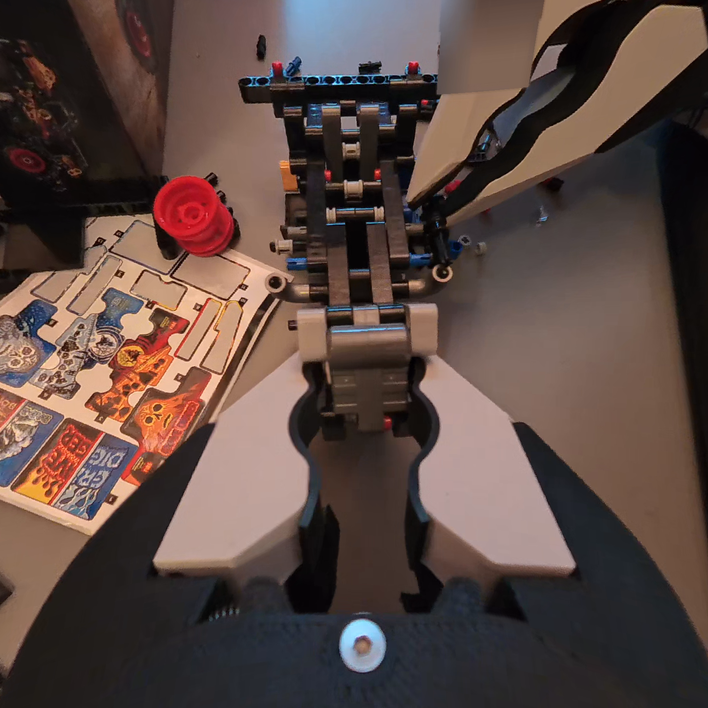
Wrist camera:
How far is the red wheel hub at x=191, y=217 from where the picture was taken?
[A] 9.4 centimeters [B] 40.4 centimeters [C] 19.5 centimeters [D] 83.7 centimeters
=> C
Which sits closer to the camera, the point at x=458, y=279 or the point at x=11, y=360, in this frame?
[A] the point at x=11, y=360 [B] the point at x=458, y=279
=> A
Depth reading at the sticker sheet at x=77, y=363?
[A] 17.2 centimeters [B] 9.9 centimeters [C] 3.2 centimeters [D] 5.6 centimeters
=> A
